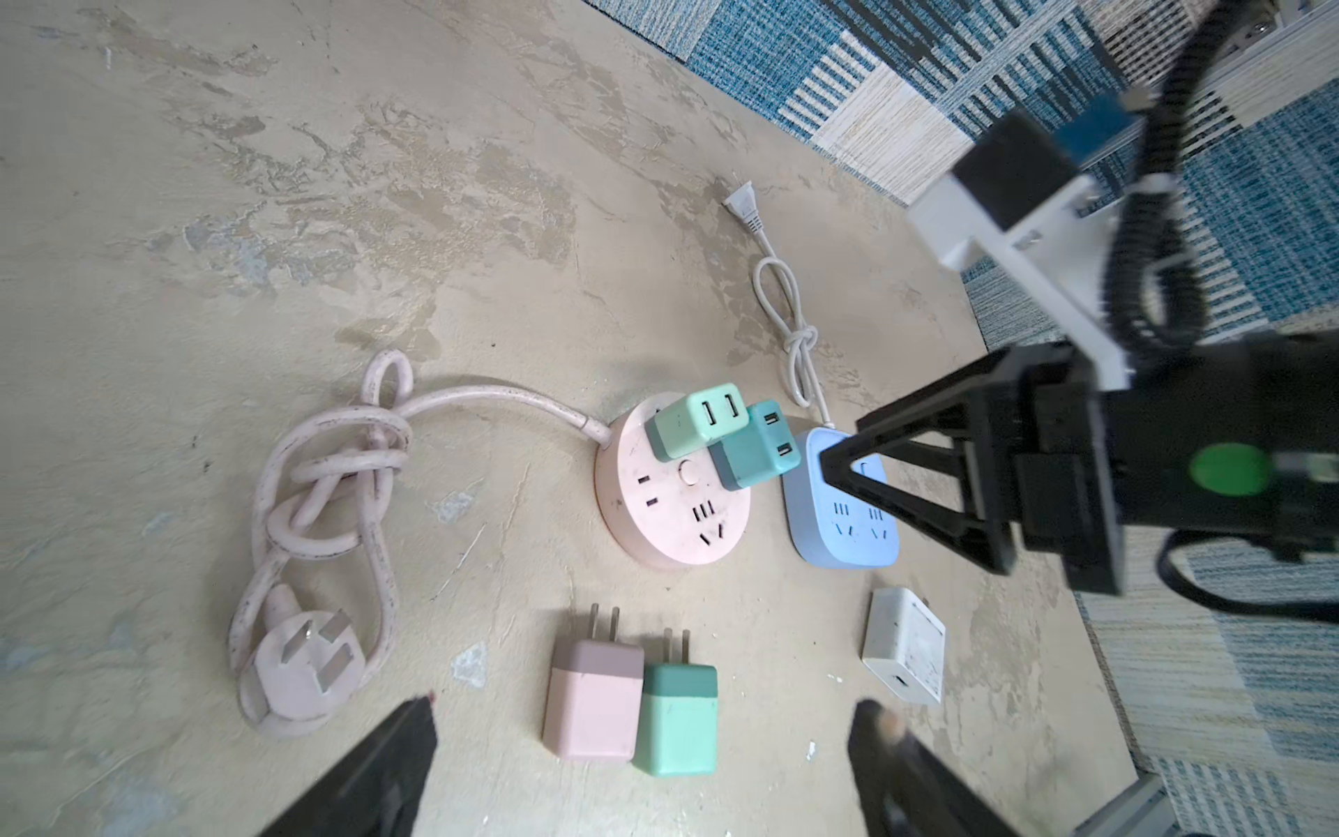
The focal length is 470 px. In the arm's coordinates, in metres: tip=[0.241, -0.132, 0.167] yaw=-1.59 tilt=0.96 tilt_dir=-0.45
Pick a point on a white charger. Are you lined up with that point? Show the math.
White charger: pixel (905, 645)
Where the gripper would land, going straight down: (463, 635)
Gap right in the picture ~ 0.302 m
Gap up in the picture ~ -0.017 m
Picture right, in the arm's axes = (cos(yaw), sin(yaw)) = (cos(-1.59), sin(-1.59)) = (-0.019, -1.000)
Picture up, in the arm's axes = (-sin(yaw), cos(yaw)) = (1.000, -0.019)
Move = gap right * picture right + gap up * picture up = 0.302 * (-0.019, -1.000) + (-0.017) * (1.000, -0.019) = (-0.023, -0.302) m
Goal = tip + move = (0.241, -0.132) + (-0.023, -0.302) = (0.218, -0.434) m
Distance to move = sqrt((-0.023)**2 + (-0.302)**2) = 0.303 m
Lined up (within 0.02 m)? 0.303 >= 0.02, so no
